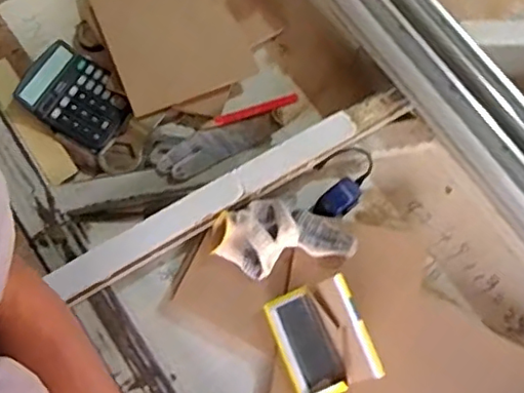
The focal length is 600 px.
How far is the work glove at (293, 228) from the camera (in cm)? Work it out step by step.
Edges: (211, 253), (335, 221)
Physical size parallel to the image plane ≈ 16.7 cm
Size in the image = √((335 − 211)² + (253 − 221)²) = 128 px
Depth = focal length × physical size / size in the image = 600 × 16.7 / 128 = 78.3 cm
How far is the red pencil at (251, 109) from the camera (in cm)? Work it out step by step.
Edges: (213, 123), (298, 97)
Physical size parallel to the image plane ≈ 12.7 cm
Size in the image = √((298 − 213)² + (123 − 97)²) = 89 px
Depth = focal length × physical size / size in the image = 600 × 12.7 / 89 = 85.6 cm
